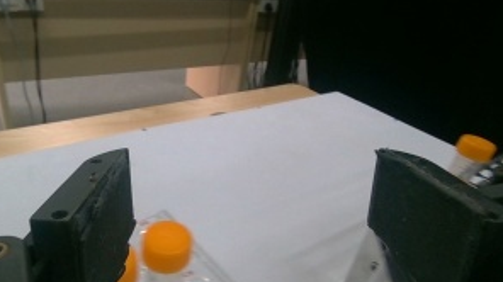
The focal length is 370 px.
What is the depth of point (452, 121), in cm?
106.0
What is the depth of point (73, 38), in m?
1.455
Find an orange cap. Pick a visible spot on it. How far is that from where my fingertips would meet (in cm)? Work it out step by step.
Where the fingertips would meet: pixel (246, 174), depth ≈ 11.2 cm
Orange cap: pixel (167, 235), depth ≈ 15.2 cm
Ahead = object depth - fingertip depth = 15.2 - 11.2 = 4.0 cm
Right of the fingertips ≈ -2.9 cm
Down from the fingertips ≈ 2.6 cm
Total distance = √(ahead² + right² + down²) = √(4.0² + (-2.9)² + 2.6²) = 5.6 cm
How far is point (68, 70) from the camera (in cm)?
150.6
